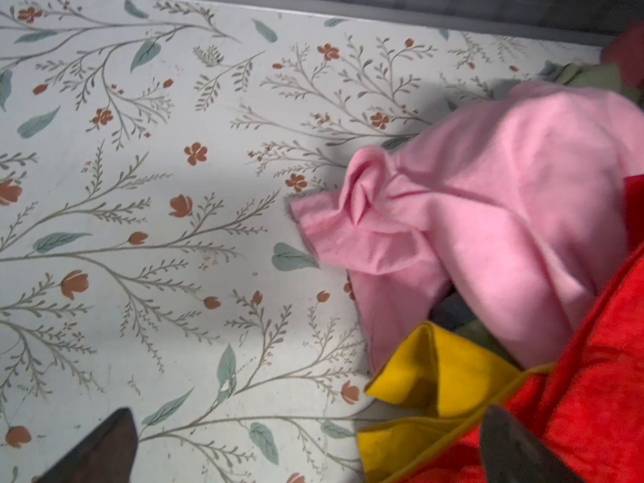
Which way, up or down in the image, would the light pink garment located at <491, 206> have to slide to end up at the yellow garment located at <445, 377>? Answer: down
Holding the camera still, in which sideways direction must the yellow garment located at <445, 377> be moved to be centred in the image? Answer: left
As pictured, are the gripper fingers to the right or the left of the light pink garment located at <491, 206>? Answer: left
